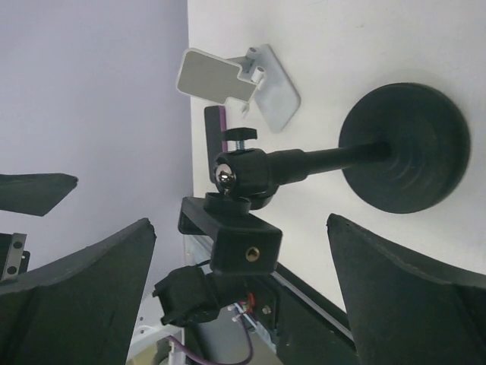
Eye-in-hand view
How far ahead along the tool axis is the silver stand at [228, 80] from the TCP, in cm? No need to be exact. 24cm
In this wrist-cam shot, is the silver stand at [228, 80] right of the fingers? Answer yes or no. No
